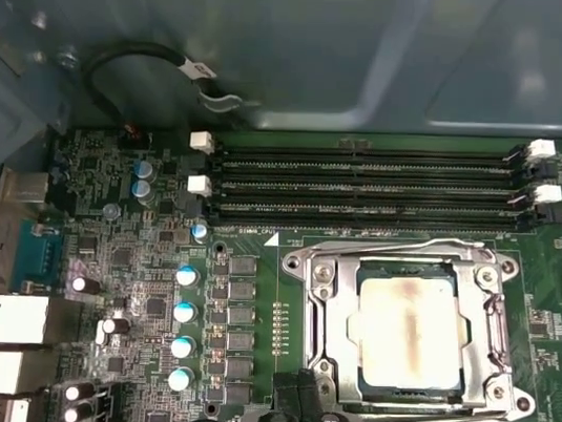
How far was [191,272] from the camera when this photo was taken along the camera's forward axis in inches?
6.70

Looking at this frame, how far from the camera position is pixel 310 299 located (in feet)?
0.566

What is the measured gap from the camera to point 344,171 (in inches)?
7.51

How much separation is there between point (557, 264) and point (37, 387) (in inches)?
8.69

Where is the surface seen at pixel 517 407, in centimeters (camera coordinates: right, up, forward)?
(9.5, -7.9, 16.6)

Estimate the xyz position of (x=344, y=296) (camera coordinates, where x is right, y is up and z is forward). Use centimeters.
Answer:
(2.6, -3.5, 17.1)

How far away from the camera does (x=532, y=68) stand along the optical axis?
0.155 metres

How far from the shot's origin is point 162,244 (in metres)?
0.182

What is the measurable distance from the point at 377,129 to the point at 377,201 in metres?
0.035

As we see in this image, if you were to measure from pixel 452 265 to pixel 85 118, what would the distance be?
172 mm

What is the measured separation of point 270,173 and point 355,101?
48mm

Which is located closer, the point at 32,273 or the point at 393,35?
the point at 393,35

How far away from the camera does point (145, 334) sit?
17.1cm

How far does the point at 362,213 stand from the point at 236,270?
0.061 metres

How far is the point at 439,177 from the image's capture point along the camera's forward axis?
0.192m

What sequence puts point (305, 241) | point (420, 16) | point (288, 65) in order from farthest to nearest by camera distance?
point (305, 241)
point (288, 65)
point (420, 16)

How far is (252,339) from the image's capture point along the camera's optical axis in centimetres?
16.6

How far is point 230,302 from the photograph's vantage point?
17.3cm

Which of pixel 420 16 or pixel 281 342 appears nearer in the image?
pixel 420 16

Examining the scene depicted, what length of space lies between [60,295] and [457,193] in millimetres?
180

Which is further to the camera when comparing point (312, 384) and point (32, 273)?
point (32, 273)

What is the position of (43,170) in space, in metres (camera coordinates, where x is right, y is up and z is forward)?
(-0.105, 0.018, 0.182)

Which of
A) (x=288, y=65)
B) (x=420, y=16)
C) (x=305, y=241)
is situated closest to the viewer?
(x=420, y=16)
